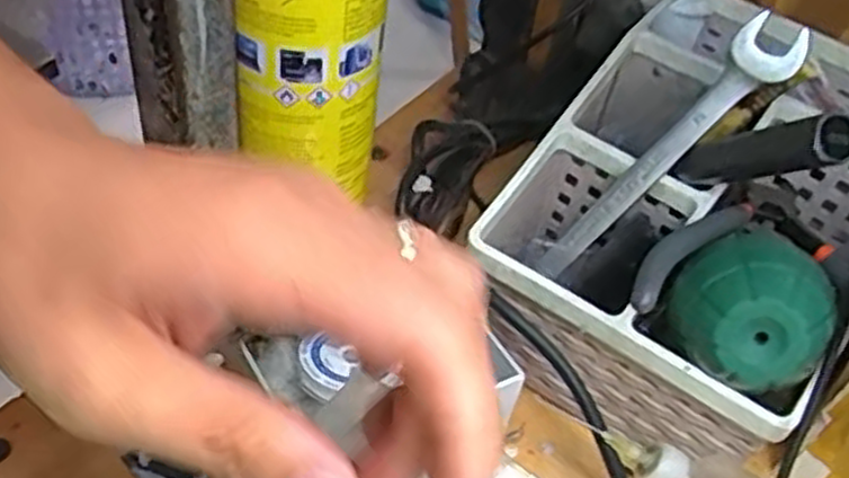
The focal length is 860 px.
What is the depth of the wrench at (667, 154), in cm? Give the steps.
Edges: (550, 278), (801, 28)
Real size across the view ≈ 15.3 cm
Apparent size = √((801 − 550)² + (278 − 28)²) = 354 px
Depth = focal length × real size ÷ apparent size = 860 × 15.3 ÷ 354 = 37.2 cm
